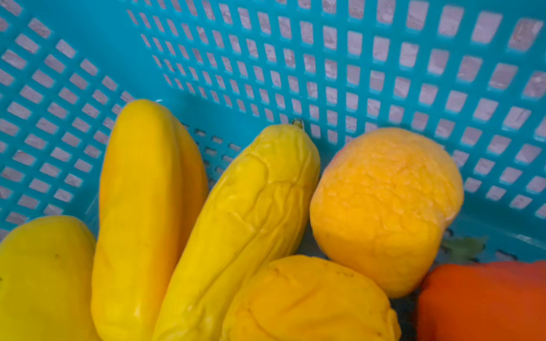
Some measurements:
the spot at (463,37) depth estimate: 9.2 centimetres
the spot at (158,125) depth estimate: 16.7 centimetres
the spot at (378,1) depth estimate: 10.0 centimetres
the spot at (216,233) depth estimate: 12.3 centimetres
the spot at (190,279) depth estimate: 11.8 centimetres
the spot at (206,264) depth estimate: 11.9 centimetres
